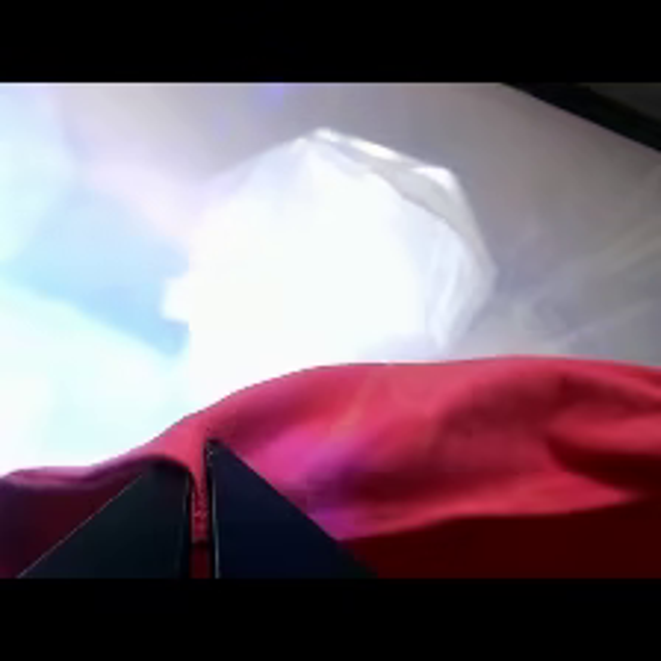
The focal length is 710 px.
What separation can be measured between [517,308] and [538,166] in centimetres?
14.8

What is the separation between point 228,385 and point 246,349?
0.03 meters

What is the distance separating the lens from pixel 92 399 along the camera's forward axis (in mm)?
382

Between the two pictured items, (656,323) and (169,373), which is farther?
(656,323)

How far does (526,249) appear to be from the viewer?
1.873 feet

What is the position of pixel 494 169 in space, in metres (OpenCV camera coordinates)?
(0.156, -0.142, 0.586)

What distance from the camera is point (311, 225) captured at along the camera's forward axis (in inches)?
19.00

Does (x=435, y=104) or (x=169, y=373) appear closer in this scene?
(x=169, y=373)

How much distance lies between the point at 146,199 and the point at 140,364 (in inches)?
4.19

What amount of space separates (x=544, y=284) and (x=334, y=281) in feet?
0.64

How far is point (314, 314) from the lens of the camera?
1.508 feet

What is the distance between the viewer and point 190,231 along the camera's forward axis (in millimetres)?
441

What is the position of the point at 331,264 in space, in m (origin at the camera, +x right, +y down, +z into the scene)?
(0.018, -0.052, 0.479)

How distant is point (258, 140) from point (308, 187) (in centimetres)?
4.7

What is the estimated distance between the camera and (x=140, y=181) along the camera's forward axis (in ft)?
1.44

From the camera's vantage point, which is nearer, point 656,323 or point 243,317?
point 243,317

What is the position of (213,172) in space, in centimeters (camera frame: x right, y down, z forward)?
(-6.0, -11.1, 46.3)

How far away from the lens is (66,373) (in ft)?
1.25

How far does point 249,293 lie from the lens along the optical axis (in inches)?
17.49

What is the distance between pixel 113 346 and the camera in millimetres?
396

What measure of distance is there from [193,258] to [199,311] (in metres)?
0.04
